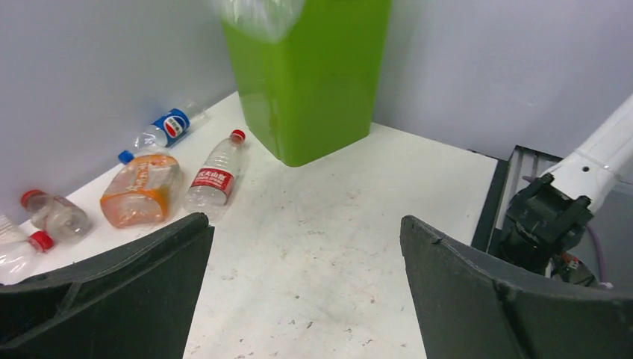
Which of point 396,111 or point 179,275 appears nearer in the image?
point 179,275

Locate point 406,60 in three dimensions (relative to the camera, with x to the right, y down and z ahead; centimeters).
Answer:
(20.7, -27.8, 72.6)

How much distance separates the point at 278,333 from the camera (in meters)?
0.431

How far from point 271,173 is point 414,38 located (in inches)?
16.59

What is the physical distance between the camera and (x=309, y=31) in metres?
0.498

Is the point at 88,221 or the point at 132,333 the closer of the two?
the point at 132,333

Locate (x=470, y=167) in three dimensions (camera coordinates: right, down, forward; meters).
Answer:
(0.327, -0.034, 0.674)

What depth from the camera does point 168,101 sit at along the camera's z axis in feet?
2.483

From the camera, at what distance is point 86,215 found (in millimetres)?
552

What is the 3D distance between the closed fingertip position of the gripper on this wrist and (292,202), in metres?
0.460

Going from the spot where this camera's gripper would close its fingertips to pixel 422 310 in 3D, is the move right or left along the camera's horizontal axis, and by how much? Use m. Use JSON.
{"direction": "right", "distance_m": 0.045}

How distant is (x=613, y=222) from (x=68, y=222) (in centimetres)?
93.0

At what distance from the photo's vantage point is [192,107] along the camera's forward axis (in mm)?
805

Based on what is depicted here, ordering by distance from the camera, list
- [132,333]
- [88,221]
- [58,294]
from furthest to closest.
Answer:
[88,221], [132,333], [58,294]

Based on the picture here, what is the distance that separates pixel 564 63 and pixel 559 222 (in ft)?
1.162

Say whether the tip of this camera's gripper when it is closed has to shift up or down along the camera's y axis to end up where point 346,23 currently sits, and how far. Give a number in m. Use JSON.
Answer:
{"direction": "up", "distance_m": 0.280}

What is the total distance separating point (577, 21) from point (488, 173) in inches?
11.46

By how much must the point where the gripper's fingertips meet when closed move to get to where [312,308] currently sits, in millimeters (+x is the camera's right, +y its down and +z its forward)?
(2, 160, 307)

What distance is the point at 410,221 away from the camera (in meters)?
0.136

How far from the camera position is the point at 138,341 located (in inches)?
3.51

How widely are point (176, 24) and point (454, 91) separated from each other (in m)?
0.631

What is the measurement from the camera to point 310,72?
54.9cm

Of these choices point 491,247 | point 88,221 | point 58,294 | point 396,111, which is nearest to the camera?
point 58,294

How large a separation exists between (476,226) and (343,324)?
294mm

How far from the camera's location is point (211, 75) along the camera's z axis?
0.837 meters

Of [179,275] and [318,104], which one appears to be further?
[318,104]

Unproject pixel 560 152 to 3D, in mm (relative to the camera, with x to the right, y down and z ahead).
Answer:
(514, -64, 669)
